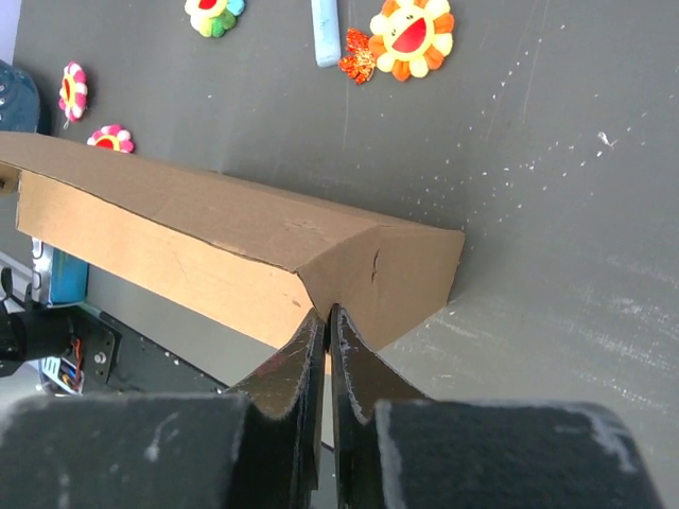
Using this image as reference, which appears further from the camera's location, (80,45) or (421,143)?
(80,45)

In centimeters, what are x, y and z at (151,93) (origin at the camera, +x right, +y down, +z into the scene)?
(-21.9, -19.2, 48.1)

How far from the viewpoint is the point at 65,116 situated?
0.550 m

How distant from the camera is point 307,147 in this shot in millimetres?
389

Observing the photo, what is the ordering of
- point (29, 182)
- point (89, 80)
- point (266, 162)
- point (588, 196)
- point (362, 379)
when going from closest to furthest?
point (362, 379) → point (29, 182) → point (588, 196) → point (266, 162) → point (89, 80)

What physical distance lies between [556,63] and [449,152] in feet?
0.313

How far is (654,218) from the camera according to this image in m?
0.272

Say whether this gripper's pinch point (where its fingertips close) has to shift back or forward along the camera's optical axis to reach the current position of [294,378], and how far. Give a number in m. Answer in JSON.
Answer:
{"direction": "back", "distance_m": 0.064}

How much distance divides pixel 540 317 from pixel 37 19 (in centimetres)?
74.1

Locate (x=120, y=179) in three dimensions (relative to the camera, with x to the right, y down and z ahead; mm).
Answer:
(-115, -41, 217)

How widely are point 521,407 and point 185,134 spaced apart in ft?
1.596

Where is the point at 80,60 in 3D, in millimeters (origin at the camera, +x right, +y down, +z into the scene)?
(-341, -259, 540)

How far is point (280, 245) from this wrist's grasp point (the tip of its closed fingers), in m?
0.030

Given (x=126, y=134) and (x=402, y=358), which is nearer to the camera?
(x=402, y=358)

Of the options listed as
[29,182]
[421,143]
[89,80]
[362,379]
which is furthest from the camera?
[89,80]

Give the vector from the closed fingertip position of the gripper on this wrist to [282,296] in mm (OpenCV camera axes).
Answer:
(-20, -4, 22)

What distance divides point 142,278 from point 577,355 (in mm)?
290

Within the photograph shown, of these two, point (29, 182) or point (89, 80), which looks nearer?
point (29, 182)

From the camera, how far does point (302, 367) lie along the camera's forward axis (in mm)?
91

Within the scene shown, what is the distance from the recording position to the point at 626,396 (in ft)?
0.919

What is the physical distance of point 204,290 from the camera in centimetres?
19.8

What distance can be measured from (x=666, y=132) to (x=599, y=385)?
17.6 centimetres

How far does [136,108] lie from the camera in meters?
0.493

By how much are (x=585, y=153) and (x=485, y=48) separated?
110 mm

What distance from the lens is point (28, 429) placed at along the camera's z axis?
0.032 meters

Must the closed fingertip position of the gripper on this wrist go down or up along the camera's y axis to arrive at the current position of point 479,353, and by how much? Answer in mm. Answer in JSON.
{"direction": "down", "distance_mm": 54}

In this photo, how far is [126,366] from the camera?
50.0 centimetres
